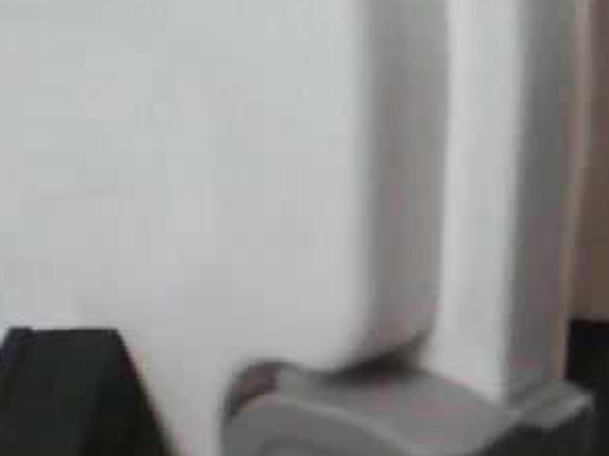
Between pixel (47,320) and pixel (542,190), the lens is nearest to pixel (542,190).
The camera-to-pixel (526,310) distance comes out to 8.3 cm.
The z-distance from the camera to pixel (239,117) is 8.9 cm.
